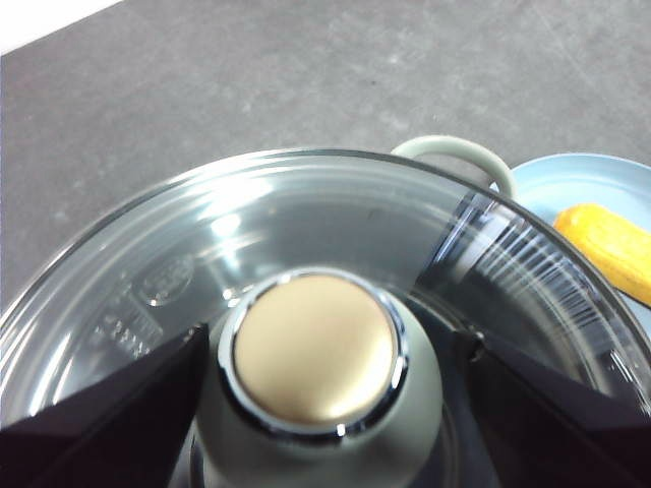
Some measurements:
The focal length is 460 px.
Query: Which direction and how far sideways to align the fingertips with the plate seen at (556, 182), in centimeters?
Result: 17.7 to the right
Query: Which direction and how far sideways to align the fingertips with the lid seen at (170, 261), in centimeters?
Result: 7.3 to the left
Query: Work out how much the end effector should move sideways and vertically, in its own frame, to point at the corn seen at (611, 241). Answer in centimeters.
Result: 18.6 to the right and 3.6 down
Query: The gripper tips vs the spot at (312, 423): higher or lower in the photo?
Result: Higher
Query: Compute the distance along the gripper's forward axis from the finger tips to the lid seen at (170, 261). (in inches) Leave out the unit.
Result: 3.3
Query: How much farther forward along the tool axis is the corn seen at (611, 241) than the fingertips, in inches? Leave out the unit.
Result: 7.4
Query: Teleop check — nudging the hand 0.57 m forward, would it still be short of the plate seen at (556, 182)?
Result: No
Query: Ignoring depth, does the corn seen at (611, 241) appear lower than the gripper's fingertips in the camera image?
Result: No
